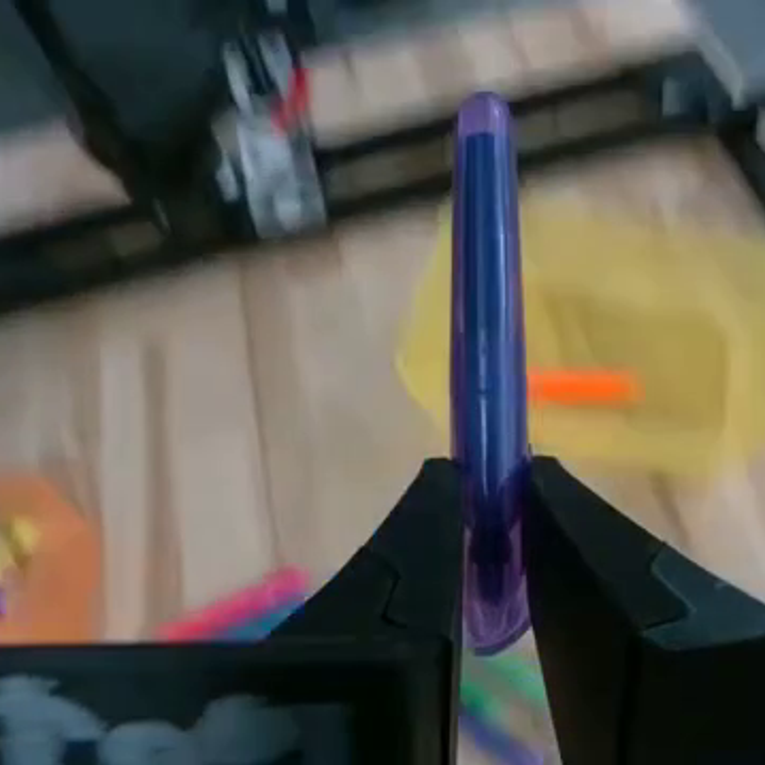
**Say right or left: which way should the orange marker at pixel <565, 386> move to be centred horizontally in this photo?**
Left.

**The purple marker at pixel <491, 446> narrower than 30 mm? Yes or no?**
Yes.

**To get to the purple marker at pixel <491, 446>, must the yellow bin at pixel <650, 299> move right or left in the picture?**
Left.

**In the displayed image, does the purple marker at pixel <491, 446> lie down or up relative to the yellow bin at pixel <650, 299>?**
Down.

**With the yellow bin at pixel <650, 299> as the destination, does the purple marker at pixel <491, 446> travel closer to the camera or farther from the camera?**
Farther.

